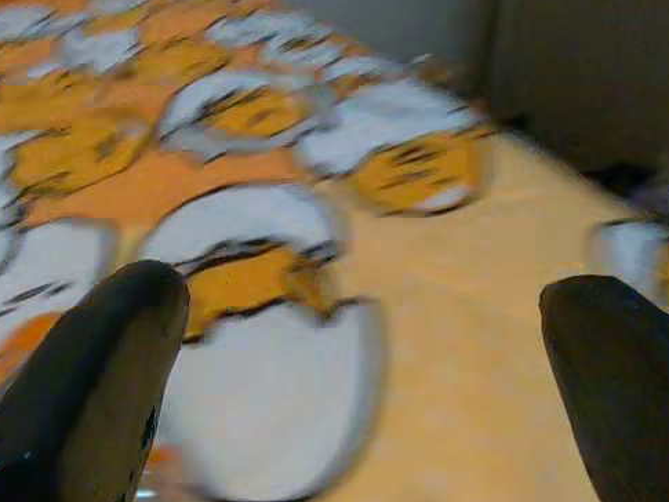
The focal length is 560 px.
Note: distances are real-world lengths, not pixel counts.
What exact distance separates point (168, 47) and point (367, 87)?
11.84 inches

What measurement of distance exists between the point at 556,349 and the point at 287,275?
0.813 feet

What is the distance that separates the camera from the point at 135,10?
87.2 cm

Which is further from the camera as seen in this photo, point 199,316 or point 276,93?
point 276,93

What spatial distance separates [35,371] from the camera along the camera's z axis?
65 mm

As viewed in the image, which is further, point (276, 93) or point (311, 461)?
point (276, 93)

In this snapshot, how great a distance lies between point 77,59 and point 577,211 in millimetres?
613

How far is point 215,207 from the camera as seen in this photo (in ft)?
1.331

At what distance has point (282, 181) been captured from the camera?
0.433 meters

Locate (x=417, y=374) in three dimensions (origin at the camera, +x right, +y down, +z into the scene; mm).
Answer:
(41, 61, 282)

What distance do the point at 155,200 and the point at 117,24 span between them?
21.07 inches

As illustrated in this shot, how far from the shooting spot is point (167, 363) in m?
0.095

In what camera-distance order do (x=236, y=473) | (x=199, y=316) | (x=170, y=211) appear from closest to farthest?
(x=236, y=473)
(x=199, y=316)
(x=170, y=211)

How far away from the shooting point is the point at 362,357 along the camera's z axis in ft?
0.952

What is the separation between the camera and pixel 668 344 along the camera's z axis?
7.6 cm

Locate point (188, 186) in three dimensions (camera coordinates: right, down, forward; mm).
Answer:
(-112, -49, 432)

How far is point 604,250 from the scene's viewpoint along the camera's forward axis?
0.359m

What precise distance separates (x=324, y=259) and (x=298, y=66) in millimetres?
365

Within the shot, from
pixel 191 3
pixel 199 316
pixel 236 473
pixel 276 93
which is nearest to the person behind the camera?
pixel 236 473

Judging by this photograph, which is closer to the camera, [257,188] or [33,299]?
[33,299]

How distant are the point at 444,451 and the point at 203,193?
0.262 m

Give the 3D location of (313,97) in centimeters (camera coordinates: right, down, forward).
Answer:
(-2.1, -15.4, 56.7)

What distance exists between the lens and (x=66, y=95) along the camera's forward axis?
23.52 inches
